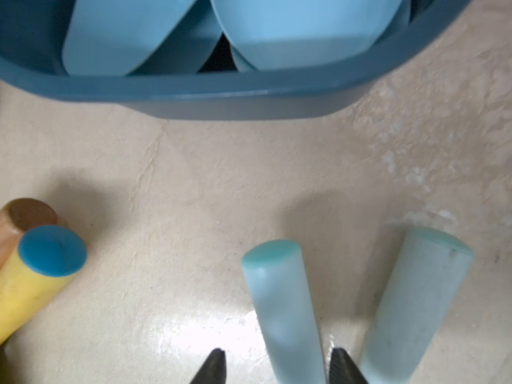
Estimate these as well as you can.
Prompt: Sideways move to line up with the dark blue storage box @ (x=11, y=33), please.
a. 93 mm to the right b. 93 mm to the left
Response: b.

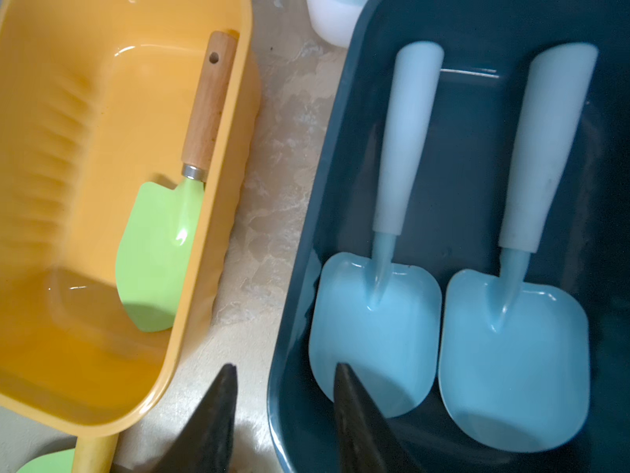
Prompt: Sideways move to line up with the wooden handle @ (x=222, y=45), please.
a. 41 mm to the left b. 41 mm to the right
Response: a.

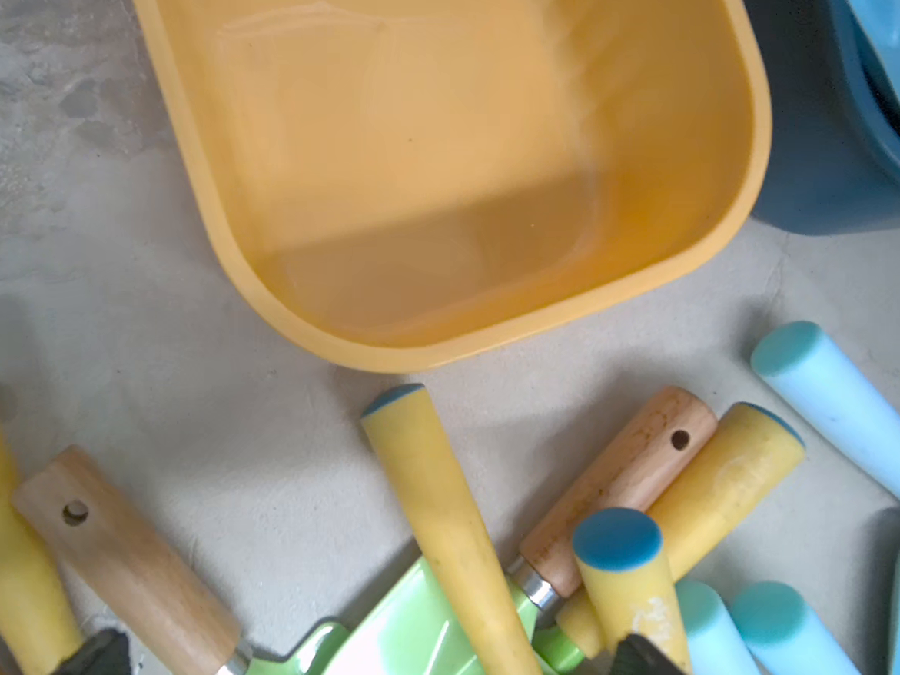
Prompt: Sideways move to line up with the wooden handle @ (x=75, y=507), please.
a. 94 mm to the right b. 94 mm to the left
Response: b.

